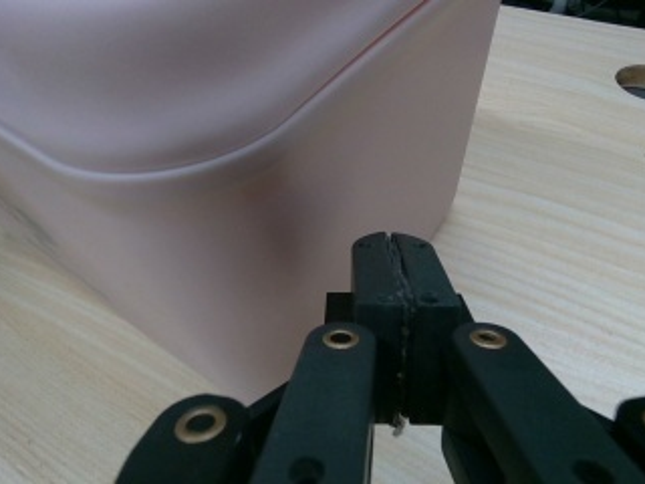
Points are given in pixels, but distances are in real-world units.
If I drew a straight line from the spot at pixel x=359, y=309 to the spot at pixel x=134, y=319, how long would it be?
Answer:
135 mm
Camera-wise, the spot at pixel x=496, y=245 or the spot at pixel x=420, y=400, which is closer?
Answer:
the spot at pixel x=420, y=400
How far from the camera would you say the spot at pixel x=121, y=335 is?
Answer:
195 mm
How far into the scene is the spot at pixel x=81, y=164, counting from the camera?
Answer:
75 mm
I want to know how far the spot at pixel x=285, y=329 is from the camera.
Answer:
115 mm
